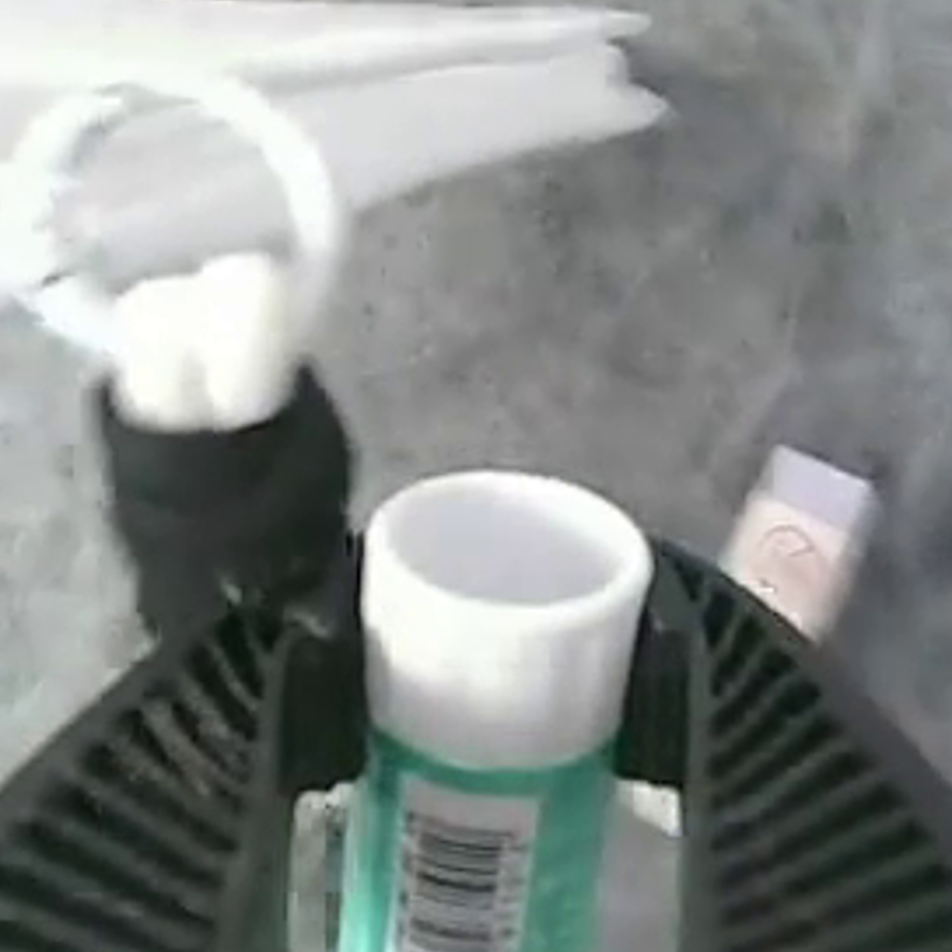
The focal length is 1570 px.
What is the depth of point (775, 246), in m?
0.284
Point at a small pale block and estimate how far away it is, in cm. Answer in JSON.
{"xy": [796, 537], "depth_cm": 24.8}
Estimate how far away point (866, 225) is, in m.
0.280
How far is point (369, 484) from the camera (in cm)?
29.6
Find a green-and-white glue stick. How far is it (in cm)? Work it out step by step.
Position in the image: (474, 862)
Opposite edges: (351, 817), (602, 835)
Size in pixels = √((602 − 351)² + (835 − 817)²) = 252 px
True size ≈ 2.0 cm
Distance from the camera = focal length × true size ÷ size in pixels = 1570 × 2.0 ÷ 252 = 12.5 cm
